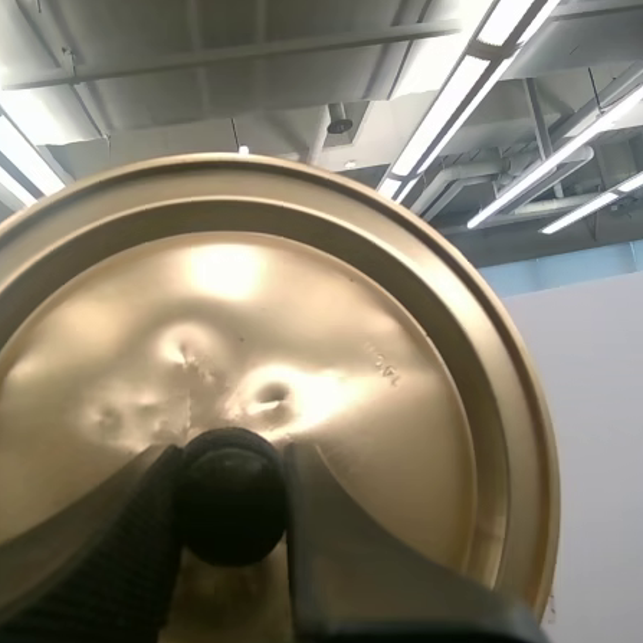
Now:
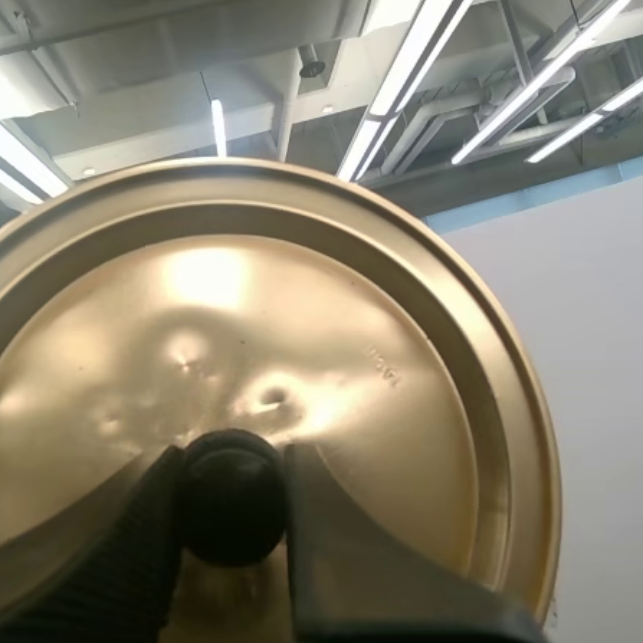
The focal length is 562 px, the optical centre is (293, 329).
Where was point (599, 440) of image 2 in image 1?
[606, 528]
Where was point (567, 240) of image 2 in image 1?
[585, 323]
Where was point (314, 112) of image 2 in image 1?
[337, 166]
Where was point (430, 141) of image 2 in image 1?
[448, 204]
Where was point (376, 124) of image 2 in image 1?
[397, 183]
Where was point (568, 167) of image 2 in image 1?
[581, 241]
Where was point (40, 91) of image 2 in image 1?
[77, 122]
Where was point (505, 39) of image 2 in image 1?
[527, 114]
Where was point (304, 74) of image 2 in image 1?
[331, 129]
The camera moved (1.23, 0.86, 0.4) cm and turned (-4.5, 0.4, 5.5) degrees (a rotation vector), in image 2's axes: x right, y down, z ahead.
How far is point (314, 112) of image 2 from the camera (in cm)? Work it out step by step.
In image 1: (337, 166)
Lens distortion: small
With the camera's turn undone = (337, 166) rotated by (4.5, -0.4, -5.5) degrees = (316, 114)
Shift in x = 316 - 314 = 2 px, too small to triangulate
Depth ≈ 360.9 cm
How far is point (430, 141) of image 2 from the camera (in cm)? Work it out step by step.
In image 1: (448, 204)
Lens distortion: small
With the camera's turn undone = (448, 204) rotated by (4.5, -0.4, -5.5) degrees = (432, 143)
Shift in x = 432 - 430 = 2 px, too small to triangulate
Depth ≈ 472.4 cm
